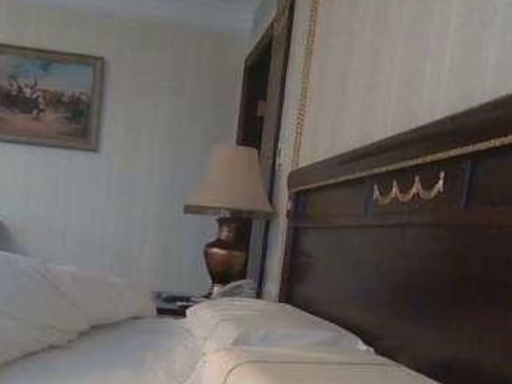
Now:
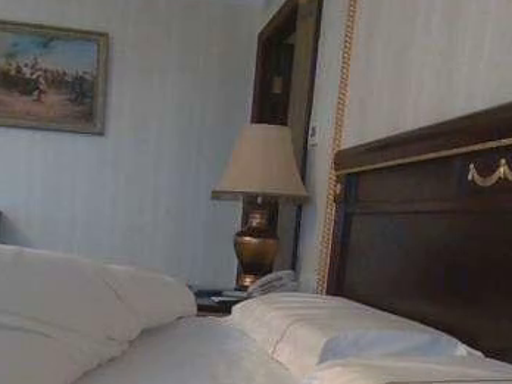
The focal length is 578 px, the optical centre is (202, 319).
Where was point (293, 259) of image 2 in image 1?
[261, 270]
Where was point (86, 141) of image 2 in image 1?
[80, 157]
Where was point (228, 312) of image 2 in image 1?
[184, 315]
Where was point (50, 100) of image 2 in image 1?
[48, 118]
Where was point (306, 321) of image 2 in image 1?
[232, 320]
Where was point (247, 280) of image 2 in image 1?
[215, 288]
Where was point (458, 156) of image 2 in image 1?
[367, 178]
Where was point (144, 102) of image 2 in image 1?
[136, 121]
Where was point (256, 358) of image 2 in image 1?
[187, 351]
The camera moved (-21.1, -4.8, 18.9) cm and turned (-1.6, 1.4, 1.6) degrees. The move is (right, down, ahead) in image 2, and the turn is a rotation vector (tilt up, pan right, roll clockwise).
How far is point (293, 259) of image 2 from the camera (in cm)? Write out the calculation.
Match in image 1: (261, 270)
Lens distortion: small
Without the rotation = (261, 270) rotated by (1.6, -1.4, -1.6) degrees = (245, 252)
Disparity in x = 245 - 293 = -48 px
Pixels from centre = 245 - 202 = 43 px
Depth = (focal length · move right - pixels from centre · move ahead) / disparity = (578 · (-21.1) - 43 · 18.9) / (-48) = (-12195.8 - 812.7) / (-48) = -13008.5 / (-48) = 271.0 cm
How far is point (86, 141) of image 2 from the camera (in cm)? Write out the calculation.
Match in image 1: (80, 157)
Lens distortion: small
Without the rotation = (80, 157) rotated by (1.6, -1.4, -1.6) degrees = (59, 142)
Disparity in x = 59 - 86 = -27 px
Pixels from centre = 59 - 202 = -143 px
Depth = (focal length · move right - pixels from centre · move ahead) / disparity = (578 · (-21.1) - (-143) · 18.9) / (-27) = (-12195.8 - (-2702.7)) / (-27) = -9493.1 / (-27) = 351.6 cm
